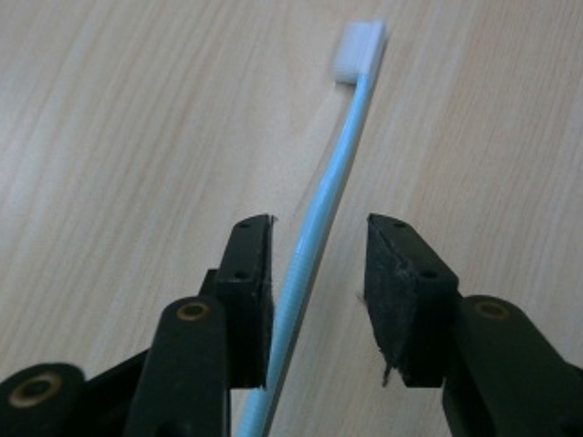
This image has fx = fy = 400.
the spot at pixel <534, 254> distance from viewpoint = 0.142 meters
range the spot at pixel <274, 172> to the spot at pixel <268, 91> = 0.037 meters
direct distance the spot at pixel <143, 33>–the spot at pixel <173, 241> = 0.104 meters
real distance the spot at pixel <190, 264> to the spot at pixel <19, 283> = 0.079 meters
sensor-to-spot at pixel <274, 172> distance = 0.164 meters
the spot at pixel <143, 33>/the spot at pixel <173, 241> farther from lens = the spot at pixel <143, 33>
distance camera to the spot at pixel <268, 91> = 0.172 meters
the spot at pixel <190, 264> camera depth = 0.160 meters
